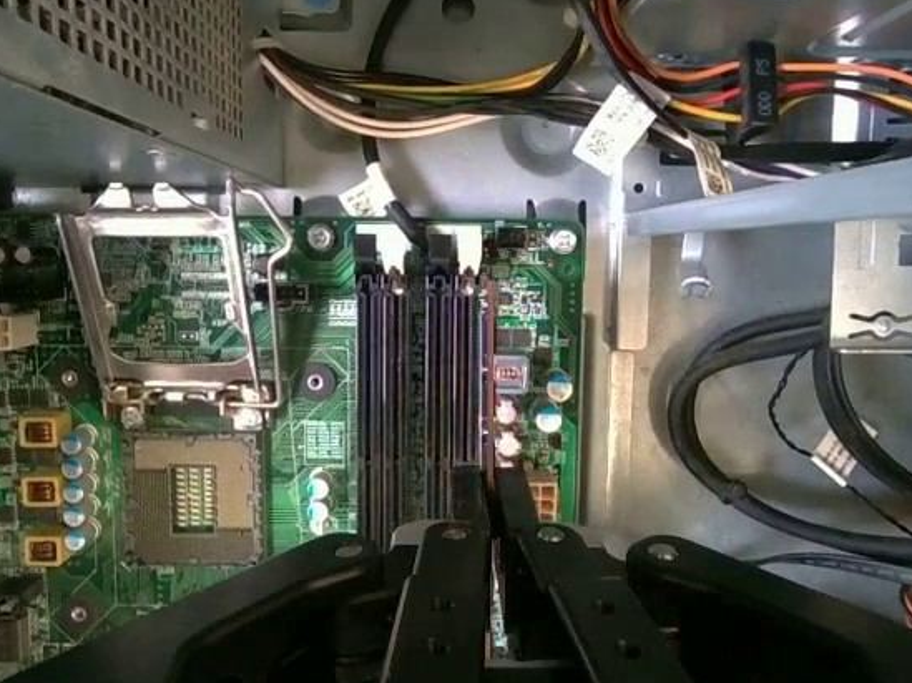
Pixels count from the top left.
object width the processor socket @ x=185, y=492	4.0 centimeters
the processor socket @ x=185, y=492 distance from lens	20.0 centimeters
